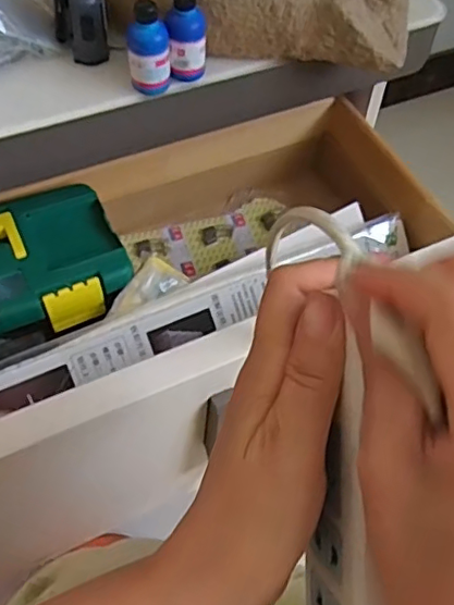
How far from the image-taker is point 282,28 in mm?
454

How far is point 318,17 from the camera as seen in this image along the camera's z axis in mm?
445

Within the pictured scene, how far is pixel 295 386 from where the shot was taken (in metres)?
0.211

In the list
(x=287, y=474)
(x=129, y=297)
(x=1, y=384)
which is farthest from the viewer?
(x=129, y=297)

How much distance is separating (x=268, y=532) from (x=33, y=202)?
432mm

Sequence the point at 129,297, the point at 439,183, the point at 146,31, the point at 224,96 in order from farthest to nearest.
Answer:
the point at 439,183
the point at 224,96
the point at 129,297
the point at 146,31

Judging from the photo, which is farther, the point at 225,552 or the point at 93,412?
the point at 93,412

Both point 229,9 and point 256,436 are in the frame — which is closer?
point 256,436

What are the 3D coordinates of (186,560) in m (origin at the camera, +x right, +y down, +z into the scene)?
(-0.014, 0.087, 0.207)

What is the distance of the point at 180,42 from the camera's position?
43.8 cm

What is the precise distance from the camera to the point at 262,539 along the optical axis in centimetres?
19.8

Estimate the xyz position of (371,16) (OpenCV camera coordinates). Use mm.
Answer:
(105, -207, 452)

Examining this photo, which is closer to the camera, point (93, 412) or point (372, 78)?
point (93, 412)

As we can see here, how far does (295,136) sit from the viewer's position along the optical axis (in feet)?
2.176

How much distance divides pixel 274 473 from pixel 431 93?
1.166 meters

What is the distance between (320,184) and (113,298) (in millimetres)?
301

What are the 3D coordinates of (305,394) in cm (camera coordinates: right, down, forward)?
(2.7, 3.1, 21.0)

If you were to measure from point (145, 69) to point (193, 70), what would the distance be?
0.132ft

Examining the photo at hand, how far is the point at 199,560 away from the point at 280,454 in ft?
0.146

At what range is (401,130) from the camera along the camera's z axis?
125.8cm

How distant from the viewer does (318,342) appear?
0.214m

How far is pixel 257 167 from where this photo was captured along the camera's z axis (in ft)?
2.311

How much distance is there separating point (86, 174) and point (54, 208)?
0.051 metres
